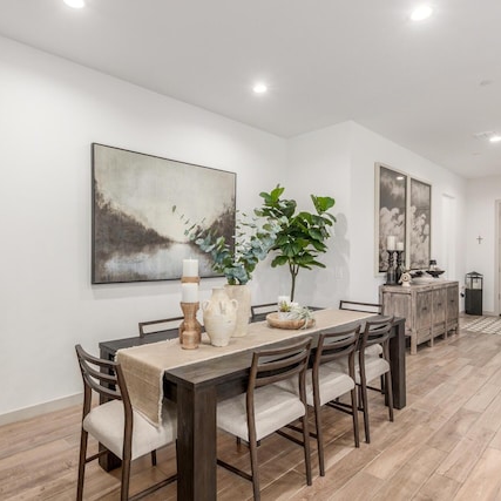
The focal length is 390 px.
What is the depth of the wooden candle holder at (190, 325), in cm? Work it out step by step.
Edge pixels: (190, 302), (190, 349)
Actual size: about 26.7 cm
Size in pixels = 349 - 302 = 47 px
Depth = focal length * actual size / size in pixels = 390 * 26.7 / 47 = 221.6 cm
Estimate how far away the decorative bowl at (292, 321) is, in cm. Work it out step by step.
Edge pixels: (265, 318), (313, 325)
Actual size: about 34.1 cm
Size in pixels = sqrt((313 - 265)^2 + (325 - 318)^2) = 49 px
Depth = focal length * actual size / size in pixels = 390 * 34.1 / 49 = 271.4 cm
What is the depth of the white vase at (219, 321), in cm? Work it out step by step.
Edge pixels: (219, 288), (219, 347)
Actual size: about 33.7 cm
Size in pixels = 347 - 288 = 59 px
Depth = focal length * actual size / size in pixels = 390 * 33.7 / 59 = 222.8 cm
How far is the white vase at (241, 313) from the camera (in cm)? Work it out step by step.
Edge pixels: (236, 284), (244, 335)
Actual size: about 33.4 cm
Size in pixels = sqrt((244 - 236)^2 + (335 - 284)^2) = 52 px
Depth = focal length * actual size / size in pixels = 390 * 33.4 / 52 = 250.5 cm
